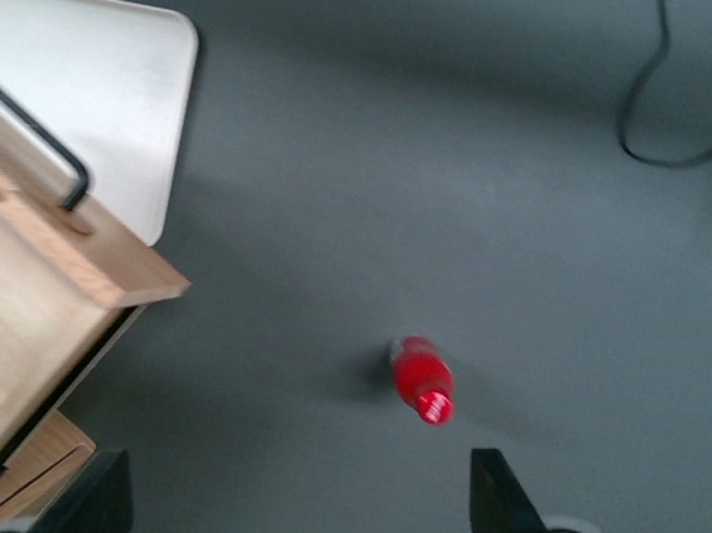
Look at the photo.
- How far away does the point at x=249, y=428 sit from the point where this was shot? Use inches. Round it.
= 26
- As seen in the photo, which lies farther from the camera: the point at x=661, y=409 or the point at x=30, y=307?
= point at x=661, y=409
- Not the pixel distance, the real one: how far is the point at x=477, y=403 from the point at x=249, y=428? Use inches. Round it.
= 10
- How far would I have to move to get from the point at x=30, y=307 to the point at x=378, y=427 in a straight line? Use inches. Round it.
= 15
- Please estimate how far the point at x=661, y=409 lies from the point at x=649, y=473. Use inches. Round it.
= 3
